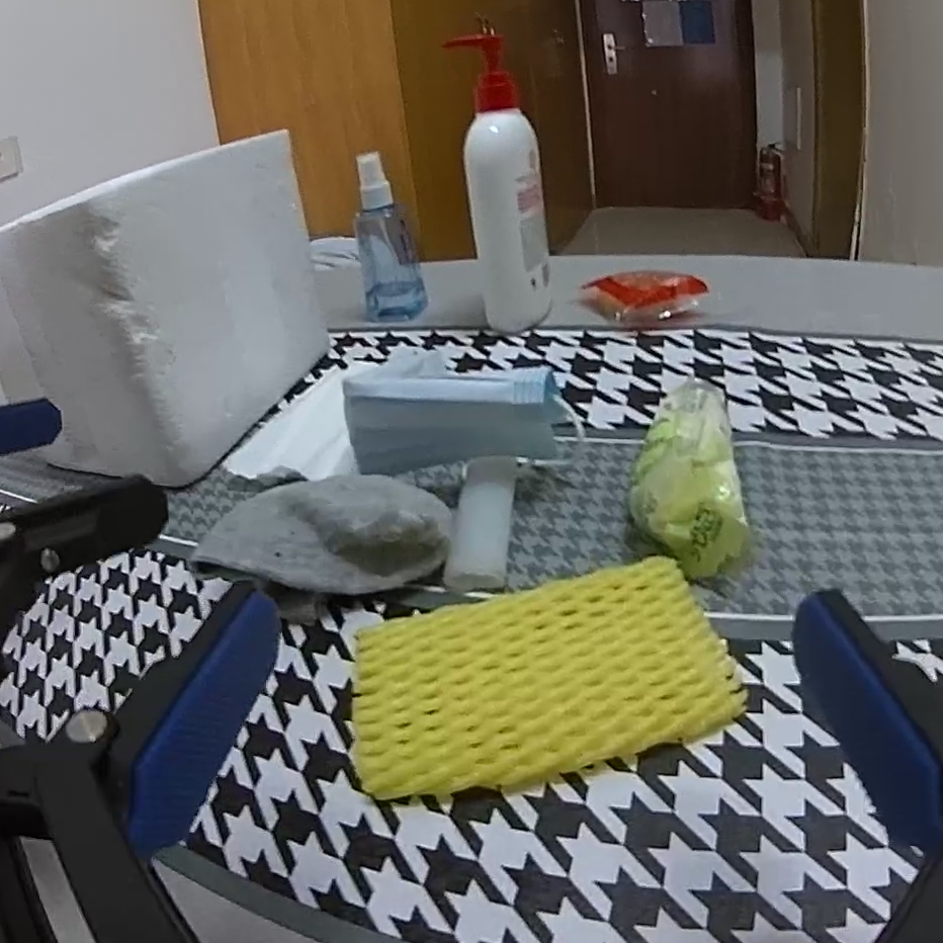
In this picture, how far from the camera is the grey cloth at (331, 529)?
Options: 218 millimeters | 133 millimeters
218 millimeters
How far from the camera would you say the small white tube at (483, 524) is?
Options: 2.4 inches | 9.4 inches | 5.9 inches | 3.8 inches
9.4 inches
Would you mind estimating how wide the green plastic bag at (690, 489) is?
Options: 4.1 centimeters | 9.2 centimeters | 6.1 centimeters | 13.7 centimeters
4.1 centimeters
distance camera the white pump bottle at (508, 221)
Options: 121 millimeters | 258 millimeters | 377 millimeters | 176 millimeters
377 millimeters
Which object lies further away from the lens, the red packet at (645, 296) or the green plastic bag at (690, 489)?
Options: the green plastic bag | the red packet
the red packet
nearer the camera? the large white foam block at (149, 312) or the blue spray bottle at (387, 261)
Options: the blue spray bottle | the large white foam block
the large white foam block
